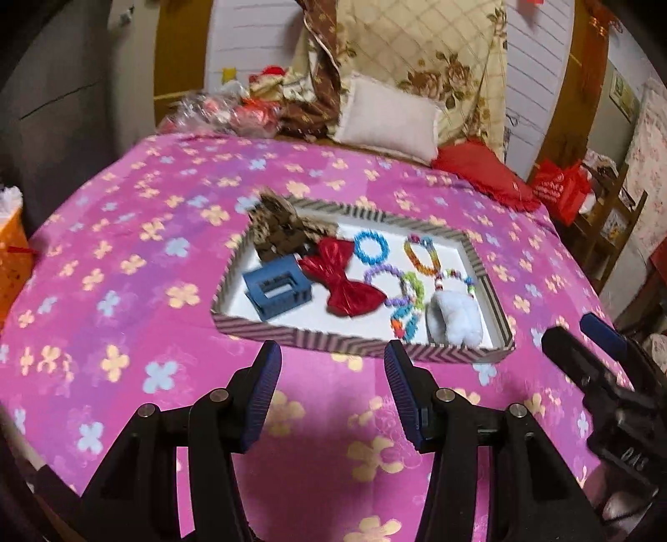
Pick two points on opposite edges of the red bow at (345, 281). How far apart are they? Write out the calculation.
True span ≈ 10.5 cm
Endpoints: (318, 242), (367, 313)
Span in pixels = √((367 - 318)² + (313 - 242)²) = 86 px
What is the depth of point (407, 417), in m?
0.08
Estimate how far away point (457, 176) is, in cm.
71.7
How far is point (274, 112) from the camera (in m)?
0.80
